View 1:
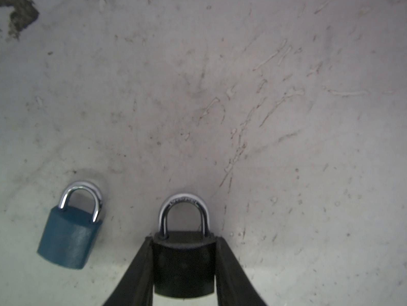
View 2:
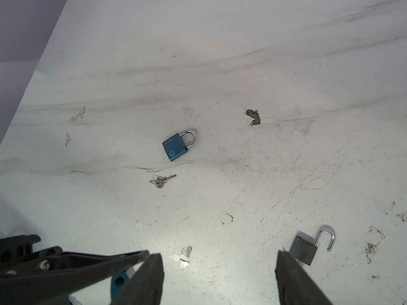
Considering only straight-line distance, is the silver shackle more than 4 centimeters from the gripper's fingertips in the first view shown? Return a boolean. True
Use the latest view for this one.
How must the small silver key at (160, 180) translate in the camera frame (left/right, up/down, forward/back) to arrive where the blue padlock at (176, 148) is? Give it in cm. Right by 3 centimeters / up by 6 centimeters / back by 1 centimeter.
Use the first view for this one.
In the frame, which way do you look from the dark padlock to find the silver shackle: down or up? Up.
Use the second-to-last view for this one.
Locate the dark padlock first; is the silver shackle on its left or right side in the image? Left.
